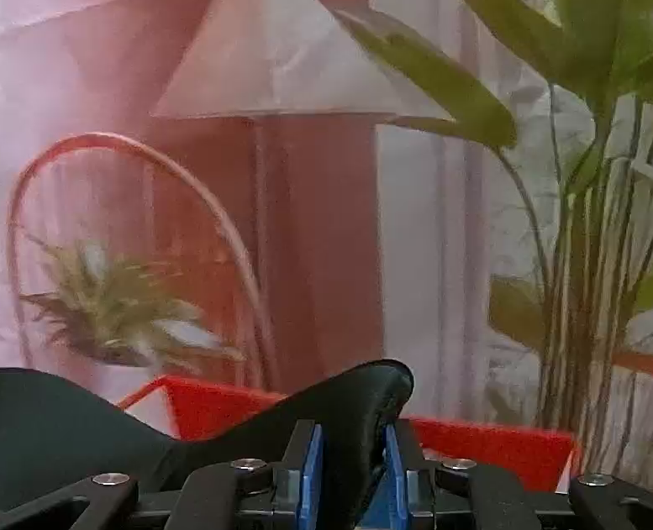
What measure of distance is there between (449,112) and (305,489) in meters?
0.450

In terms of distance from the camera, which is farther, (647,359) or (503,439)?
(647,359)

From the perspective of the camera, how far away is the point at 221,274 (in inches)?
24.37

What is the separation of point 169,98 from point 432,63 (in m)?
0.265

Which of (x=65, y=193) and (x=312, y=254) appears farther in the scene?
(x=65, y=193)

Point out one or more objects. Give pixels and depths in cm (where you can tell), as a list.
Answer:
- red strawberry box [492,442]: 37.4 cm
- black eye mask [47,433]

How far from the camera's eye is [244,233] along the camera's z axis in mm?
598

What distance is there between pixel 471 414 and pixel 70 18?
61.8cm

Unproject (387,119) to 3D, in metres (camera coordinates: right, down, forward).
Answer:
(0.051, -0.123, 0.519)

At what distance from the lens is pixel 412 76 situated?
502 millimetres

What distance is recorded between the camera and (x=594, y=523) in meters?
0.073

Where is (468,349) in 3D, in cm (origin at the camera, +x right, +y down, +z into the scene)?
(12.9, 7.7, 56.0)

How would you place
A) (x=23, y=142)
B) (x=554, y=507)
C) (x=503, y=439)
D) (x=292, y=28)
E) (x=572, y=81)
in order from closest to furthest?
(x=554, y=507), (x=503, y=439), (x=572, y=81), (x=292, y=28), (x=23, y=142)

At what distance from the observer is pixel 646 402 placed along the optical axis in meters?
0.497

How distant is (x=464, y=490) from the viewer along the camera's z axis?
0.298 ft

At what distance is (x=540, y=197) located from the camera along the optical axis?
494mm

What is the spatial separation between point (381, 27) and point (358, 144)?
103 millimetres

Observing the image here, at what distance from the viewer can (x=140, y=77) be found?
61.2 cm
